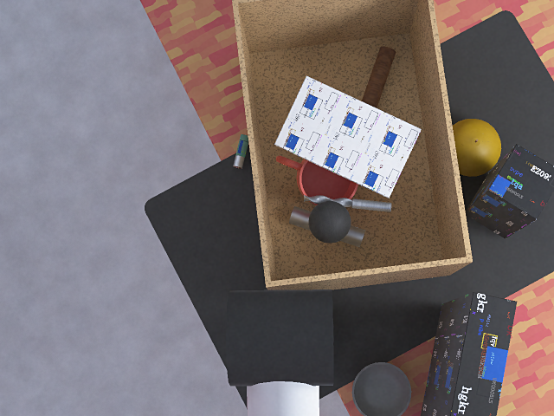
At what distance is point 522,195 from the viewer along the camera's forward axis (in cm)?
122.8

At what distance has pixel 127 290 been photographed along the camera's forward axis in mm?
2095

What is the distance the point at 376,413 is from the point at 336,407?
66.0 cm

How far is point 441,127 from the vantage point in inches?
50.33

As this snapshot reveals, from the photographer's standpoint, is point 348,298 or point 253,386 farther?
point 348,298

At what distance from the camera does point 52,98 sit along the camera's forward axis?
2166 millimetres

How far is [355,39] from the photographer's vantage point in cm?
148.0

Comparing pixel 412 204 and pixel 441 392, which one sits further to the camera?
pixel 412 204

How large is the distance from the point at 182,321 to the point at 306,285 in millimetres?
854

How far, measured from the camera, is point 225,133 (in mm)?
1474

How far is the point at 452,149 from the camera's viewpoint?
1232 millimetres

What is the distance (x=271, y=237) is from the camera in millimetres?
1430

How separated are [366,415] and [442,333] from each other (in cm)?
16.5

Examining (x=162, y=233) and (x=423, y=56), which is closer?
(x=423, y=56)

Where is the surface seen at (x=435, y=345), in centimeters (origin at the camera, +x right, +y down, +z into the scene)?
(22.7, 19.6, 138.9)

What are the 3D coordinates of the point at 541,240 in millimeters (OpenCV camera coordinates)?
(389, 48, 1429)

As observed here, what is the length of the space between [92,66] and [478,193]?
3.586 feet
